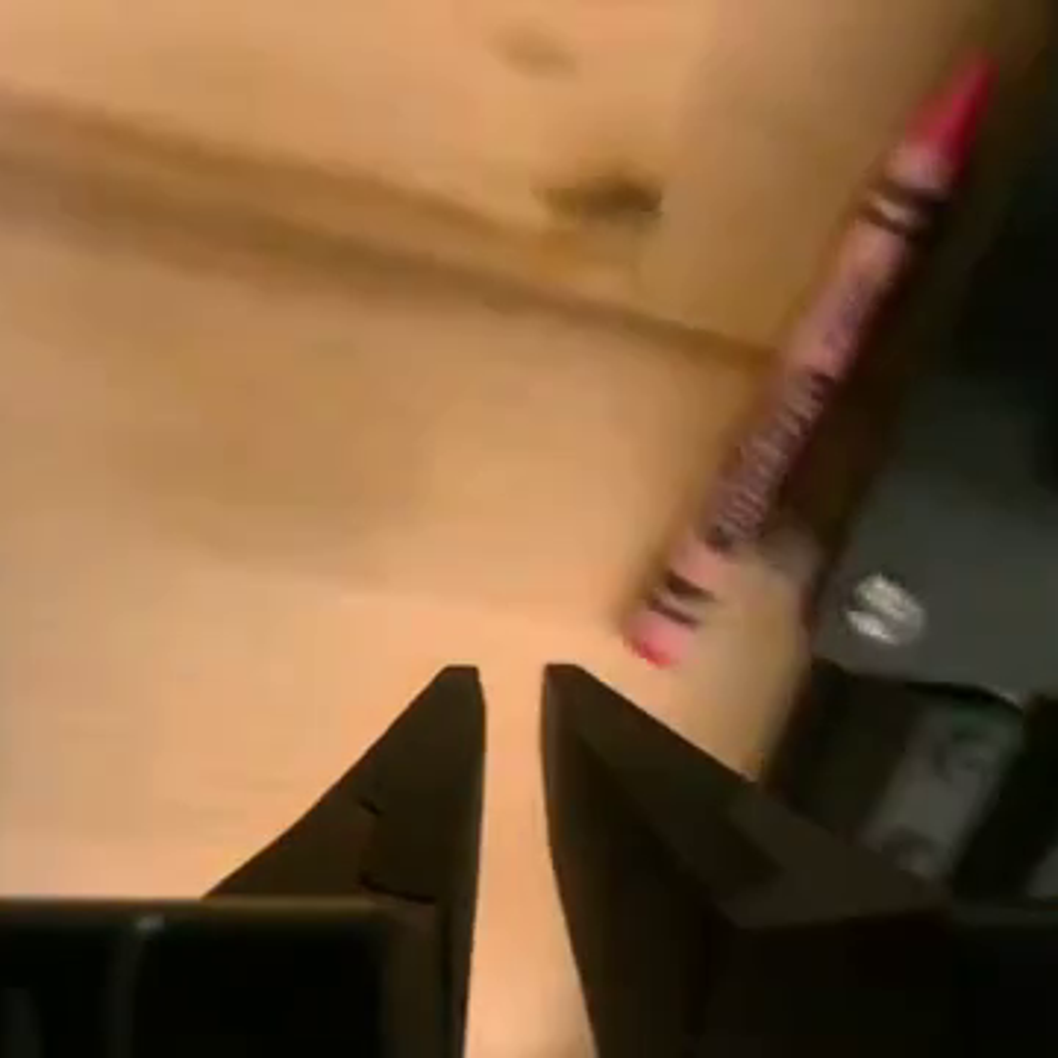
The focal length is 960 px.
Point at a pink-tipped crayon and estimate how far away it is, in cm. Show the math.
Position in the image: (909, 192)
Edge pixels: (649, 660), (984, 60)
Size in pixels = √((984 - 649)² + (660 - 60)²) = 687 px
Real size ≈ 9.2 cm
Distance = focal length · real size / size in pixels = 960 · 9.2 / 687 = 12.9 cm
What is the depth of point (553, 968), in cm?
17.3
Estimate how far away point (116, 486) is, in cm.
11.8
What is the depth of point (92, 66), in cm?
9.9
